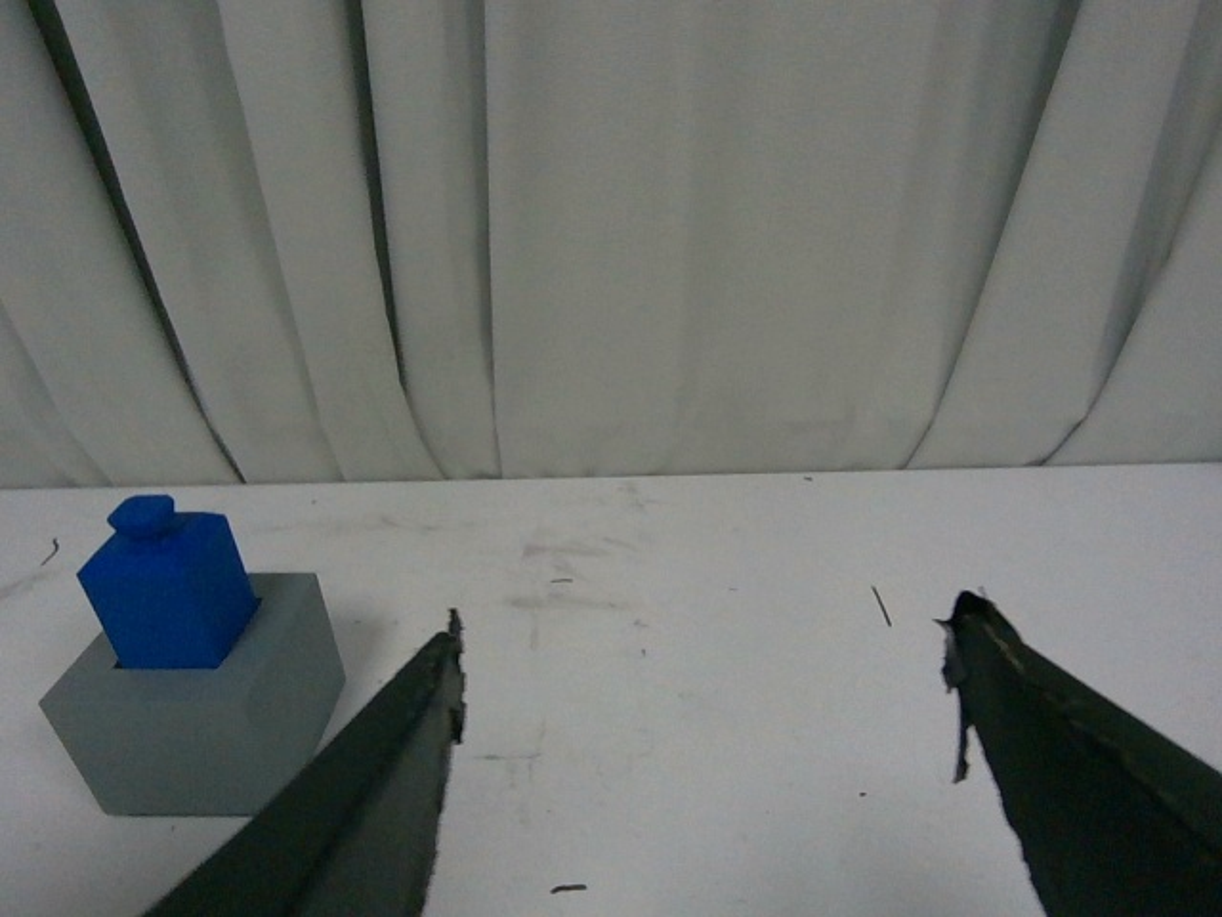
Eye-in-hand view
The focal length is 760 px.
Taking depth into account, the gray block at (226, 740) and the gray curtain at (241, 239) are 32 centimeters apart.
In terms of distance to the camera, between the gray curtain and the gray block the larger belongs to the gray curtain.
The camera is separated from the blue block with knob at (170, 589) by 32 centimeters.
